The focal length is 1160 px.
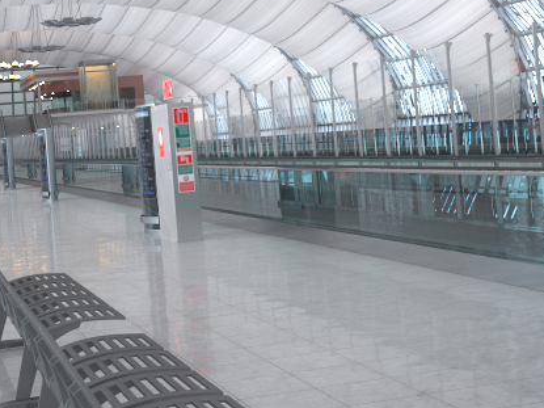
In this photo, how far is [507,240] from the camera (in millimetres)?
9403

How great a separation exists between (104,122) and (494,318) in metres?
30.0

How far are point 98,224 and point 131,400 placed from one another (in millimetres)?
15773

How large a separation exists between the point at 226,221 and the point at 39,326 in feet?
46.8

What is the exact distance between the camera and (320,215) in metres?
13.6

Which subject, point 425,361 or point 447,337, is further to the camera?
point 447,337

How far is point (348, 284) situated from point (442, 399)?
4308mm

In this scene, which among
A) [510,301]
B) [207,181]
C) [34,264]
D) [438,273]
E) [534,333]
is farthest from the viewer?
[207,181]

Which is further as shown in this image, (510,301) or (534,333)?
(510,301)

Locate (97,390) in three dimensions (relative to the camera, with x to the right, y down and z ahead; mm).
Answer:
(-654, 694, 4410)

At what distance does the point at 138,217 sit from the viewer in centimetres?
2091

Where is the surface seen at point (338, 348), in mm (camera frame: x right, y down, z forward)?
(405, 871, 7186)

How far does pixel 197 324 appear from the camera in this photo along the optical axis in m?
8.49

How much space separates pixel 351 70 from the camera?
16.3 metres

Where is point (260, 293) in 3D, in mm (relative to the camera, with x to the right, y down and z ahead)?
(-101, 743, 9863)

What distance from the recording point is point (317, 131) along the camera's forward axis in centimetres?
1787

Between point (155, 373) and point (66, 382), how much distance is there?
2.08 ft

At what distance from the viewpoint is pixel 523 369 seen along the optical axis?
6.22m

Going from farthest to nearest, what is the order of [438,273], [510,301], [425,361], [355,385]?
[438,273]
[510,301]
[425,361]
[355,385]

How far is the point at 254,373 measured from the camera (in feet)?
21.8

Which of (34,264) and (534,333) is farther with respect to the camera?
(34,264)

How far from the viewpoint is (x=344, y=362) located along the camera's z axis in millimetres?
6744

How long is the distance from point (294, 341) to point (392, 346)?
719mm
